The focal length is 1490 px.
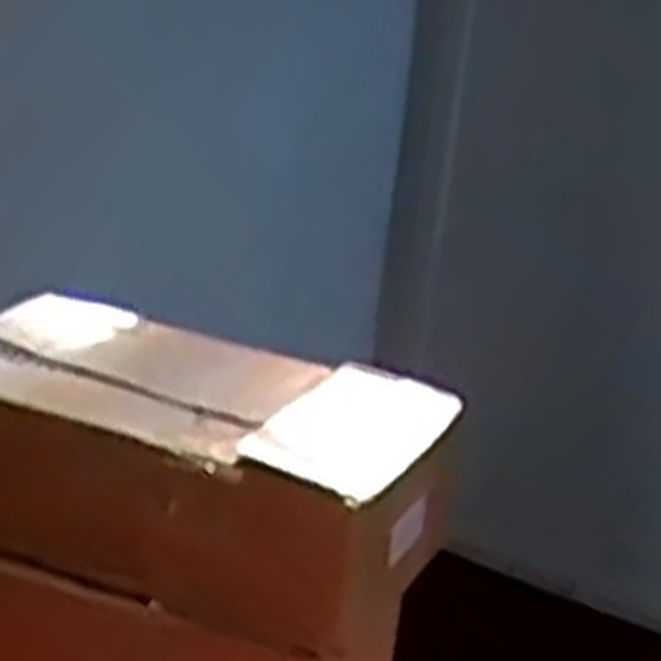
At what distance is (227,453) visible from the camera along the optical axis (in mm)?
570

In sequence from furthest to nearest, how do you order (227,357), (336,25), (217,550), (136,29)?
1. (136,29)
2. (336,25)
3. (227,357)
4. (217,550)

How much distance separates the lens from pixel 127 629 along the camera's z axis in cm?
60.0

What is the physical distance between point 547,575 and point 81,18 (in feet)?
3.064

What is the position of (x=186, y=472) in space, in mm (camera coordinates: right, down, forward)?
(-56, 55, 574)

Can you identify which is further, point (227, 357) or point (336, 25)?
point (336, 25)

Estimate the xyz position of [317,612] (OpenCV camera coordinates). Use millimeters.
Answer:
(-5, 108, 564)

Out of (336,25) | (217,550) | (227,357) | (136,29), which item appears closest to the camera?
(217,550)

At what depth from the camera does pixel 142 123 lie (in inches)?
39.94

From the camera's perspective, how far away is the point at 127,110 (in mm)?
1018

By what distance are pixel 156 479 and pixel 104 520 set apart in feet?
0.107

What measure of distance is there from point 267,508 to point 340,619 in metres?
0.051

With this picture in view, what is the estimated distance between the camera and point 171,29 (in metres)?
0.943

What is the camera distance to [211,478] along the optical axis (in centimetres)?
56.8

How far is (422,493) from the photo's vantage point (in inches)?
24.02

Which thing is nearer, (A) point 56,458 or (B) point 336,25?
(A) point 56,458

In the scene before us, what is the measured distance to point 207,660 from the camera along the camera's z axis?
0.586m

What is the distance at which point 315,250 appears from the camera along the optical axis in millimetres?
1040

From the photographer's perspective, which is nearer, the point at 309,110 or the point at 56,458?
the point at 56,458

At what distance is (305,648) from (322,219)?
482mm

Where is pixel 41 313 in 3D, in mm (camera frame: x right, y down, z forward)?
(-133, -8, 688)

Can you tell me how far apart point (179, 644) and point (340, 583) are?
0.254 ft
